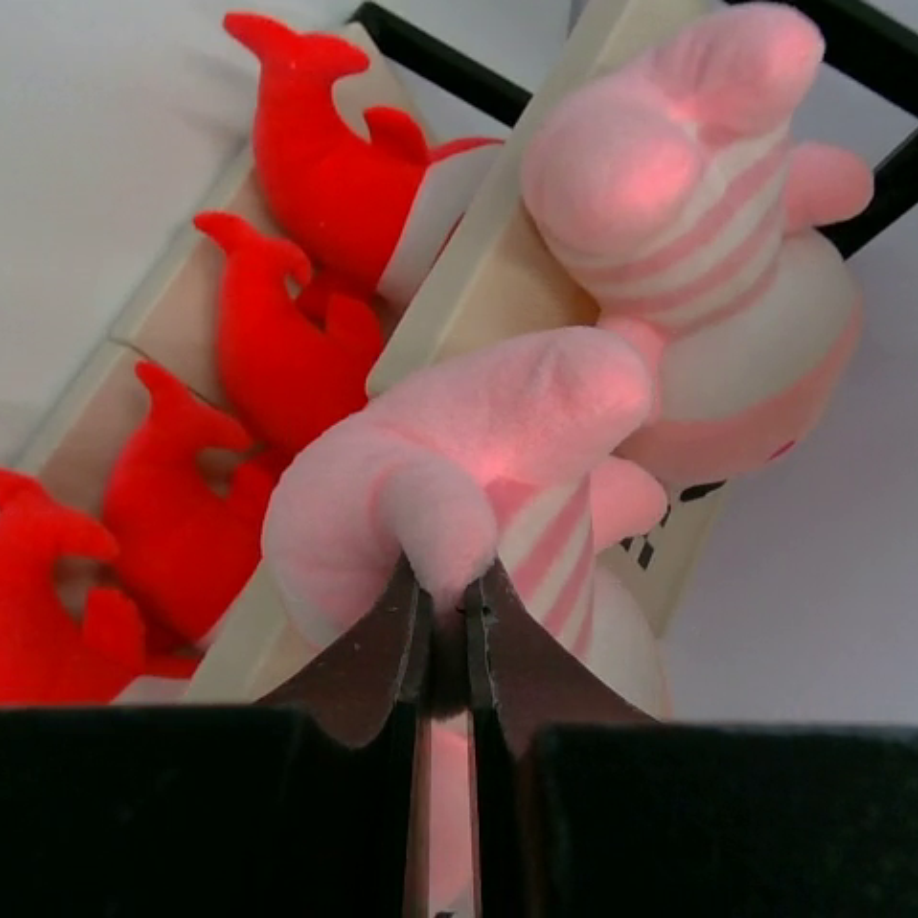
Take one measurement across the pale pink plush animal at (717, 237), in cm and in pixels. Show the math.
True size ≈ 14.8 cm
Edges: (647, 52), (795, 443)
Size in the image = sqrt((795 - 647)^2 + (443 - 52)^2) = 418 px
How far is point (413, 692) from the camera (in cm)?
8.2
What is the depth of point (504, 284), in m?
0.26
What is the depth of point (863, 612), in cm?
49.4
